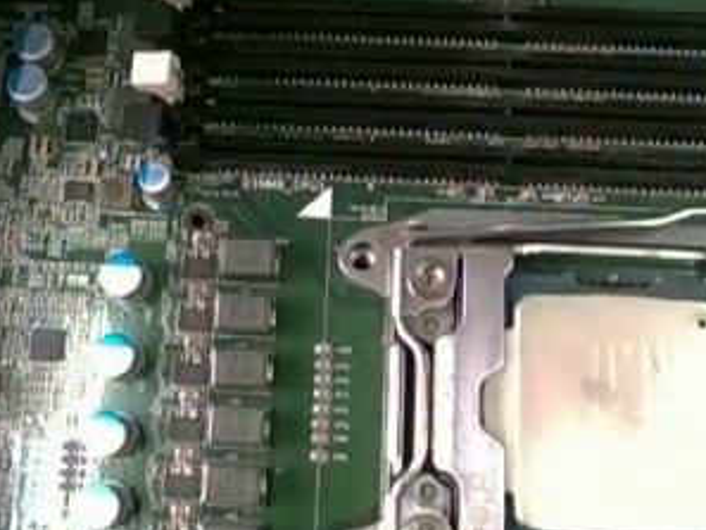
Operator: How much distance separates the camera from the surface at x=36, y=122? (in inches)
Robot: 7.3
Operator: Can you tell how far the surface at x=495, y=274 is from the camera? (in inches)
Robot: 6.9
Operator: Which is farther out, the surface at x=459, y=507 or the surface at x=664, y=46?
Robot: surface at x=664, y=46
Operator: How far does the camera sit from the surface at x=647, y=360? (in inches)
Robot: 6.7
Operator: What's the depth to the cpu cover near x=450, y=412? (in inches)
Robot: 6.7
Operator: Estimate how far from the lens the surface at x=462, y=450 is. (in inches)
Robot: 6.6
Operator: Camera distance of the surface at x=215, y=160? (in inches)
Robot: 7.1
